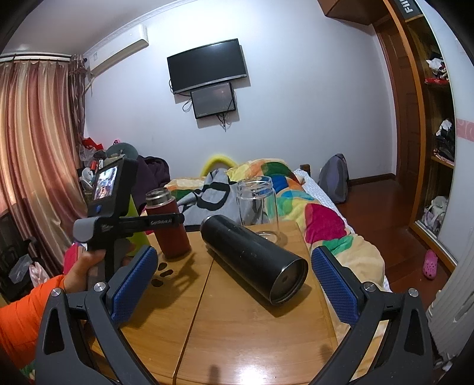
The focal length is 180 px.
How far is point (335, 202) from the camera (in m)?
1.543
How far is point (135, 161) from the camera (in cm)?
22.4
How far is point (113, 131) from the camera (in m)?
1.774
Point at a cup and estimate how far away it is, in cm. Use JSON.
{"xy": [255, 193], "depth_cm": 29.1}
